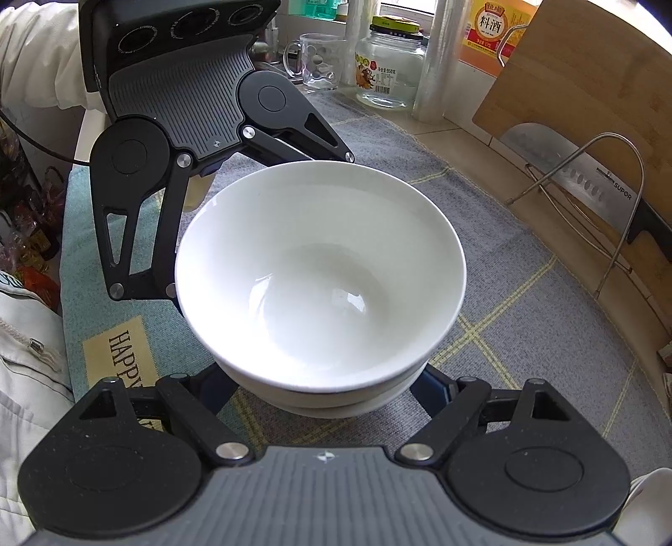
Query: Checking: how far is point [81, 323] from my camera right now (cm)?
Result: about 18.1 centimetres
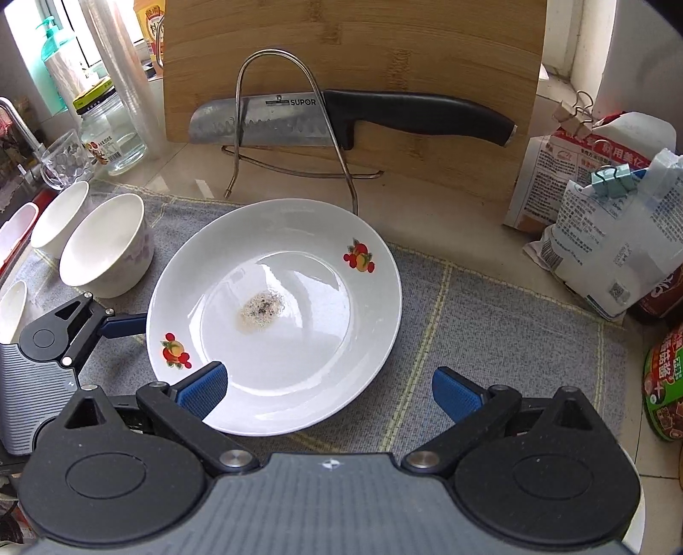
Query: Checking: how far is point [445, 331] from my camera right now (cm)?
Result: about 20.9 centimetres
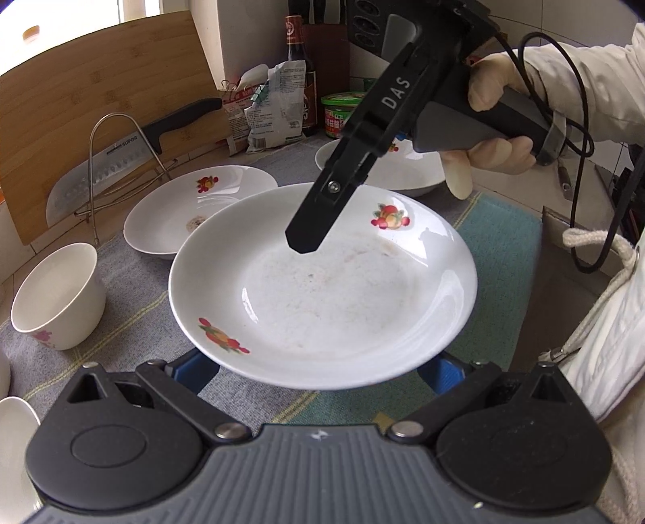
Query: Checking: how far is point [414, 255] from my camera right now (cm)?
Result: about 18.8 centimetres
